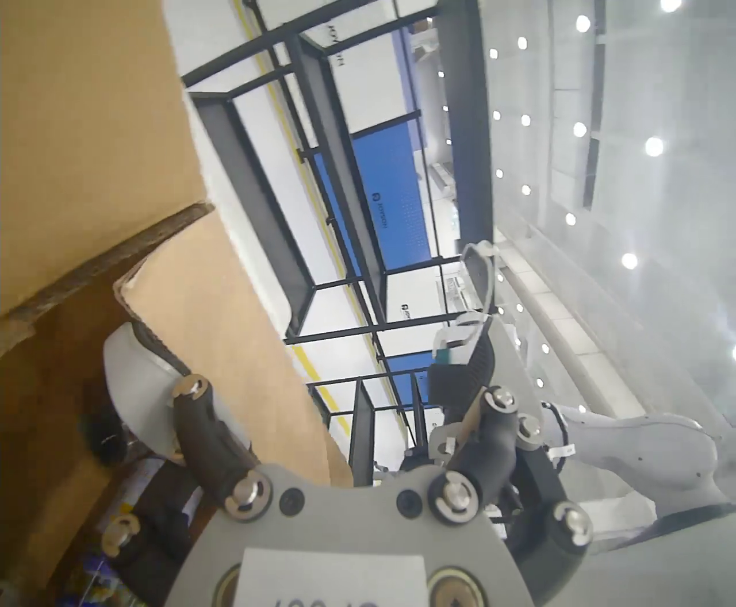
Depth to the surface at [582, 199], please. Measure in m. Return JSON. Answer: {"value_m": 4.68}
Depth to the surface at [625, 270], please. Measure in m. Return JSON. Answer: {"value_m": 4.33}
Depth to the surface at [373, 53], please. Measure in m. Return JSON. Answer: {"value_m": 2.10}
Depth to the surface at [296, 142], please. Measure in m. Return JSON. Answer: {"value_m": 2.71}
